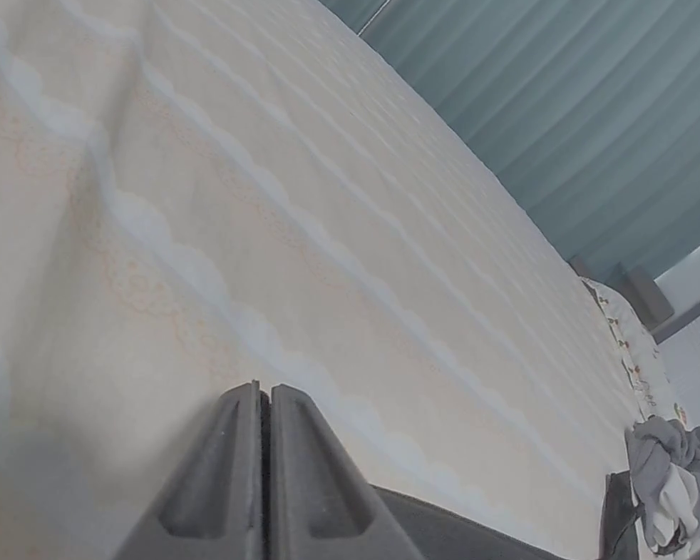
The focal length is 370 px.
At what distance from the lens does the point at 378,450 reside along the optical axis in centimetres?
14.4

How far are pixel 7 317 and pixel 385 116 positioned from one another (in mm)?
474

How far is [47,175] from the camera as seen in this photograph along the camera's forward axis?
0.278 feet

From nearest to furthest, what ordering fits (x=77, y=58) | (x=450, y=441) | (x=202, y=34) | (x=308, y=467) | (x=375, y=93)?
1. (x=308, y=467)
2. (x=77, y=58)
3. (x=450, y=441)
4. (x=202, y=34)
5. (x=375, y=93)

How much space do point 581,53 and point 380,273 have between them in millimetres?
1534

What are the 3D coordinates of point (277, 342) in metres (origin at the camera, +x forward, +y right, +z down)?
(0.134, -0.026, 0.023)

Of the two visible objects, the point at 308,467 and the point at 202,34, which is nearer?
the point at 308,467

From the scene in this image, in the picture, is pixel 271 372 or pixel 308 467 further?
pixel 271 372

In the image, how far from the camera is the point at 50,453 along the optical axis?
64mm

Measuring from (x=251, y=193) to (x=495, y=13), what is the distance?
145.8 cm

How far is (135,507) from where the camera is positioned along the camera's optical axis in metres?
0.07

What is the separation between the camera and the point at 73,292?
83mm

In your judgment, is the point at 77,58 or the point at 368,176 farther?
the point at 368,176

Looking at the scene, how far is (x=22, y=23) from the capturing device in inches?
3.68

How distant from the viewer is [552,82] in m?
1.24

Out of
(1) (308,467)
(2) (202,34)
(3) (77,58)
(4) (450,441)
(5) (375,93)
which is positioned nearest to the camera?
(1) (308,467)

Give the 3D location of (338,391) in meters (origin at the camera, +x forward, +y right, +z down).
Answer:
(0.145, -0.003, 0.043)

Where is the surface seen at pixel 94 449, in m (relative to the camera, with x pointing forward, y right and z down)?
(0.072, -0.057, 0.043)

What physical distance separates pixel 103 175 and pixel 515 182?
63.61 inches

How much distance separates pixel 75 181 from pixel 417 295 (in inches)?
7.65

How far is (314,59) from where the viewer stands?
0.38m

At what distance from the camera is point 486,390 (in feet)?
0.79

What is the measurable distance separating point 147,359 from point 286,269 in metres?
0.08
